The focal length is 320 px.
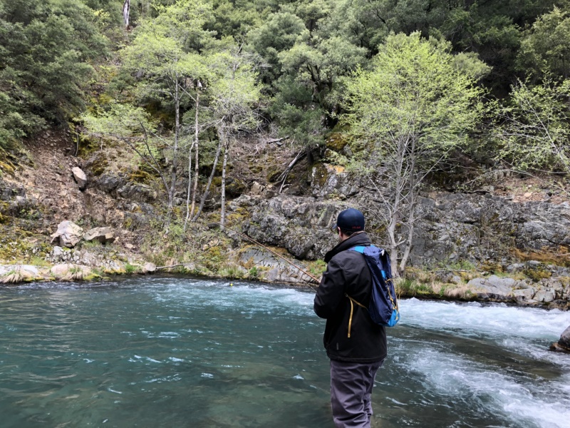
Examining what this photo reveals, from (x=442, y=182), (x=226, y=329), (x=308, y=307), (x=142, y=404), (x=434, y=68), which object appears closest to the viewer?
(x=142, y=404)

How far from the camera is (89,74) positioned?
19.3m

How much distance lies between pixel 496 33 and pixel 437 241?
37.5ft

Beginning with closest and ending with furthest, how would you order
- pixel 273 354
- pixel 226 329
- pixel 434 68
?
pixel 273 354 < pixel 226 329 < pixel 434 68

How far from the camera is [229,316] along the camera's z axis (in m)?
8.16

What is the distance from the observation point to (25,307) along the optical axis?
7633 millimetres

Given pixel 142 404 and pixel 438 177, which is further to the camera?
pixel 438 177

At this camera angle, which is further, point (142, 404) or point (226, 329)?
point (226, 329)

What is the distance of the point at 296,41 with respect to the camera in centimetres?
2172

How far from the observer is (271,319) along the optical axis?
26.7 feet

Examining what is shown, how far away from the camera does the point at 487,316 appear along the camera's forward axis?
9555 millimetres

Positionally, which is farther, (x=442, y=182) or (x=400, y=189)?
(x=442, y=182)

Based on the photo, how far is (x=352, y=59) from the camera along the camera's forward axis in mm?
17609

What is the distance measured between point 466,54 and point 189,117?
15.0 meters

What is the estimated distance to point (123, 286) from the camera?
11195mm

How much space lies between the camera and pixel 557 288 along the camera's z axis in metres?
11.6

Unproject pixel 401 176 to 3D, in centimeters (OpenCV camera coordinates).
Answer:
(549, -176, 1512)

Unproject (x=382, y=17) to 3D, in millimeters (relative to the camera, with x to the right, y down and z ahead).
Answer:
(6092, -12295, 20094)

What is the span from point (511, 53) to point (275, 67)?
554 inches

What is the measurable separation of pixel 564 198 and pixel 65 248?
853 inches

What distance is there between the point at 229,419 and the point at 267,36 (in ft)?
79.4

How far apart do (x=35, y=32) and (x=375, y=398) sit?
21.3 m

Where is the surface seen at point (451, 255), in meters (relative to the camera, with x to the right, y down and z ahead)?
(7.30, 1.83, 14.08)
